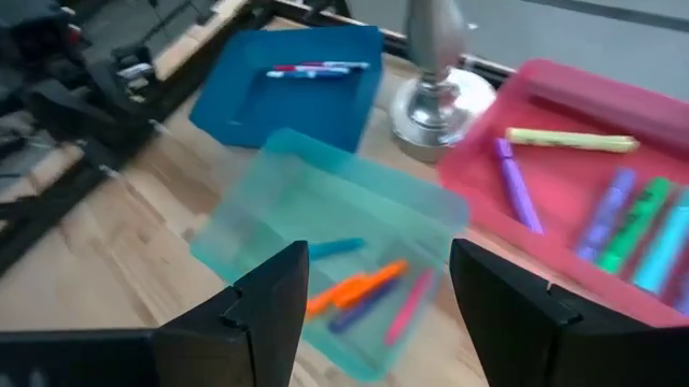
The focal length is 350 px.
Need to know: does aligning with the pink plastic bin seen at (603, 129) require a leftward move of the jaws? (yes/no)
no
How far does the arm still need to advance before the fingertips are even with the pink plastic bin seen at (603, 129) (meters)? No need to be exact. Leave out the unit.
0.28
